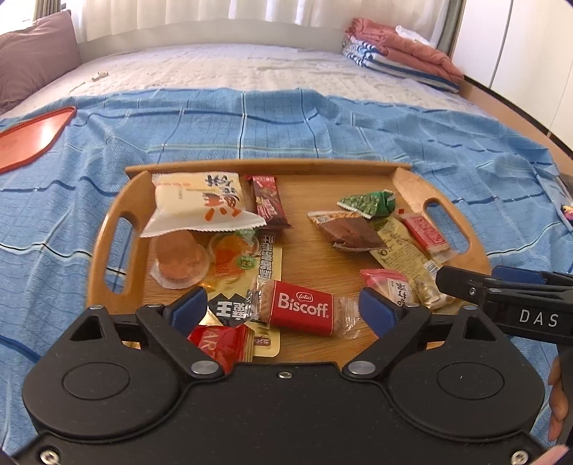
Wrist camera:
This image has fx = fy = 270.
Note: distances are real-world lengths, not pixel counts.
Going straight from the point at (x=337, y=324) to the point at (x=261, y=336) covers 5.8 cm.
Going straight from the point at (x=321, y=296) to the point at (x=406, y=43) covers 121.7 cm.
Going straight from the point at (x=236, y=222) to the point at (x=144, y=67) covers 92.1 cm.
Given the point at (x=321, y=296) and the point at (x=433, y=235), the farther one from the lens is the point at (x=433, y=235).
